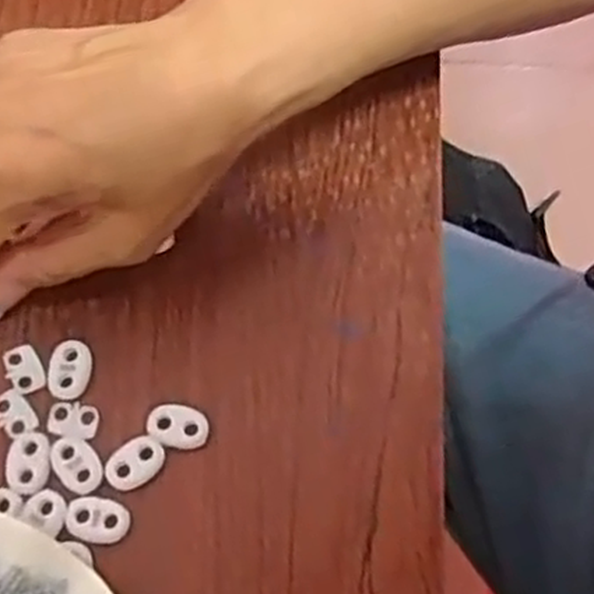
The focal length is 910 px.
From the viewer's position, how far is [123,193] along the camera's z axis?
0.293m

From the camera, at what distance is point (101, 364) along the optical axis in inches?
13.55

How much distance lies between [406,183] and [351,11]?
8.6 cm

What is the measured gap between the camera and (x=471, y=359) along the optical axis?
0.487 metres

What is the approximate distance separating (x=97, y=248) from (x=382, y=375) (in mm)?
118

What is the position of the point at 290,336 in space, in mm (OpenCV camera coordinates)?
(-3, 15, 353)

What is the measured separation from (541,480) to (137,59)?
0.968 feet

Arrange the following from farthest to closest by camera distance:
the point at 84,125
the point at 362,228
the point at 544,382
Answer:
1. the point at 544,382
2. the point at 362,228
3. the point at 84,125

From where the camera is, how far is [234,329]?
0.352 m

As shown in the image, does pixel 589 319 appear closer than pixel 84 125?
No

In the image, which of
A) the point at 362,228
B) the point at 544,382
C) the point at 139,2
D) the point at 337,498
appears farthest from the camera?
the point at 544,382

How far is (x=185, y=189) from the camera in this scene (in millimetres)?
305

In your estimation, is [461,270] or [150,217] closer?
[150,217]

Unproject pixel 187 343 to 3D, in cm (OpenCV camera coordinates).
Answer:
(-4.2, 1.8, 34.9)

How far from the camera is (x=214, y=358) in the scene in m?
0.347

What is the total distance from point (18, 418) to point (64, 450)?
22mm

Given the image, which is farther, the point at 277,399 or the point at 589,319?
the point at 589,319

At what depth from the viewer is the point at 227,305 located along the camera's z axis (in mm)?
355

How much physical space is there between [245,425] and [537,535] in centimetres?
20.2

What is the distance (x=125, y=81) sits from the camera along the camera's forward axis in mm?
292

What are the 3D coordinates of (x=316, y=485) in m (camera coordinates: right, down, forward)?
(0.007, 0.069, 0.331)

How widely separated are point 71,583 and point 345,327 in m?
0.137

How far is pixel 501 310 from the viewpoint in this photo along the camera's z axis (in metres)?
0.494
